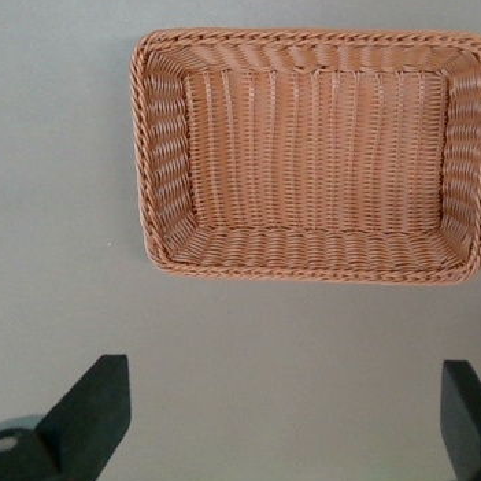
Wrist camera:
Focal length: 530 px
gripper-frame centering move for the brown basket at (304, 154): 0.6 cm left / 6.3 cm up
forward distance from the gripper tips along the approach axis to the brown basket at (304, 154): 41.5 cm
